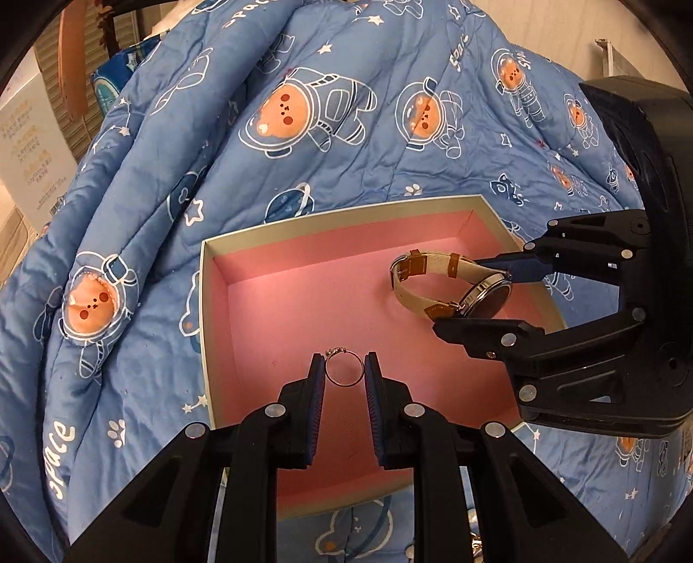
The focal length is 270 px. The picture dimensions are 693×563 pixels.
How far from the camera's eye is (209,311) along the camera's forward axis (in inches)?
4.87

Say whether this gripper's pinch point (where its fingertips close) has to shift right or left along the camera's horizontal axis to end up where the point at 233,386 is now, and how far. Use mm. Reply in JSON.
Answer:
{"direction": "left", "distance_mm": 61}

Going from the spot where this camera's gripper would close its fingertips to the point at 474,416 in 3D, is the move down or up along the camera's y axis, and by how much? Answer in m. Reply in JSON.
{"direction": "down", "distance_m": 0.044}

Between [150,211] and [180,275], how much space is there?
0.186ft

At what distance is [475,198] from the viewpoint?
0.571 ft

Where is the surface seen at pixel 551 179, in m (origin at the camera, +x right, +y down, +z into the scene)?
(0.314, -0.171, 0.287)

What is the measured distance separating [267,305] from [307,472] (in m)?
0.11

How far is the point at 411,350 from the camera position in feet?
0.53

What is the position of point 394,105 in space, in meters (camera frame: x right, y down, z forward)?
(0.045, -0.173, 0.200)

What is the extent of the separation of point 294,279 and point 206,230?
0.08 m

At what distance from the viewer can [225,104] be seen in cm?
15.5

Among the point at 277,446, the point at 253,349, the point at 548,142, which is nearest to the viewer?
the point at 277,446

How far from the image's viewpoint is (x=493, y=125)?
0.876ft

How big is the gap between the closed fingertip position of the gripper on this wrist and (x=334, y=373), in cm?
2.6

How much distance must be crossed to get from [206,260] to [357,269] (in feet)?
0.34

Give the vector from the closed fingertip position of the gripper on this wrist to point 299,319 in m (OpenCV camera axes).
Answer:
(-0.030, -0.017, 0.037)

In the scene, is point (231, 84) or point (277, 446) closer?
point (277, 446)

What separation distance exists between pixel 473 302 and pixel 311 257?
110 mm

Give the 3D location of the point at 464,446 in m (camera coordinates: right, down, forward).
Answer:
(0.034, 0.044, 0.061)

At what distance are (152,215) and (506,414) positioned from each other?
0.886 ft

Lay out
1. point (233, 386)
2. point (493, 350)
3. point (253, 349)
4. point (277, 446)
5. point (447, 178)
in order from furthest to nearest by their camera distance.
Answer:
point (447, 178), point (253, 349), point (233, 386), point (493, 350), point (277, 446)

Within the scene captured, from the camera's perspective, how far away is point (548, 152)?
0.31 m

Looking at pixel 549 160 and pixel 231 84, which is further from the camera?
pixel 549 160

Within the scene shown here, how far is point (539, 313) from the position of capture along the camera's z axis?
0.14 metres

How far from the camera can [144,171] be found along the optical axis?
125 mm

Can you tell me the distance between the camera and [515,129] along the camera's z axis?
0.916 ft
